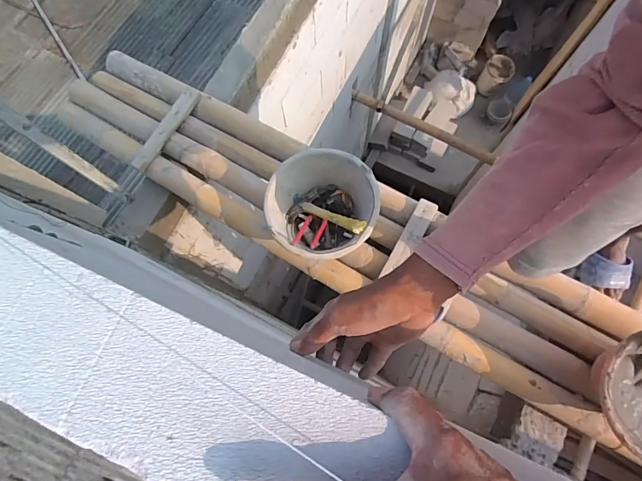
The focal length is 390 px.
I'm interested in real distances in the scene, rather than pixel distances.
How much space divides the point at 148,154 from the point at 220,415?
0.96 metres

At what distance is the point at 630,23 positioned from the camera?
24.2cm

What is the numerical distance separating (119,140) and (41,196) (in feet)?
1.12

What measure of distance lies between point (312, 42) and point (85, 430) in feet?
5.13

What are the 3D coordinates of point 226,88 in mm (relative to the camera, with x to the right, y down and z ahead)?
(-288, -467, 1210)

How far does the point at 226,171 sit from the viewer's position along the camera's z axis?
3.543 ft

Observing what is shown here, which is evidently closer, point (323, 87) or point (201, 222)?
point (201, 222)

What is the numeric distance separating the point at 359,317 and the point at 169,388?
16.1 cm

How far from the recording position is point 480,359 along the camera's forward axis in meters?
0.89

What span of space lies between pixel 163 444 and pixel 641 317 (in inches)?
39.58

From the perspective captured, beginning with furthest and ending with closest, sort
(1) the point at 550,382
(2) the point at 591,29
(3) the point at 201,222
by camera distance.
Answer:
(2) the point at 591,29
(3) the point at 201,222
(1) the point at 550,382

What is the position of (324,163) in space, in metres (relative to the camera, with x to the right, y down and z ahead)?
(0.009, -0.176, 0.906)

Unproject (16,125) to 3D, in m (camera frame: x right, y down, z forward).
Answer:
(-0.563, -0.213, 0.729)

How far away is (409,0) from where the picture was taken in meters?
2.44

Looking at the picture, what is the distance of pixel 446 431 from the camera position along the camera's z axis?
23.0 cm

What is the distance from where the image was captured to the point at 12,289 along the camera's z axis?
10.85 inches

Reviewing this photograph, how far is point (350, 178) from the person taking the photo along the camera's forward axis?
919mm

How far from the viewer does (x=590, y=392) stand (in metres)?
0.84

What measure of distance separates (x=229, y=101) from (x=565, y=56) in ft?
5.69

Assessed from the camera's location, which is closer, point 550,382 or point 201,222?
point 550,382

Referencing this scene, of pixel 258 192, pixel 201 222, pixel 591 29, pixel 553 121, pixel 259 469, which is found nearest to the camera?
pixel 259 469

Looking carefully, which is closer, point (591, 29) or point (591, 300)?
point (591, 300)

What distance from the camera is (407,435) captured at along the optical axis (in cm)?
23.8
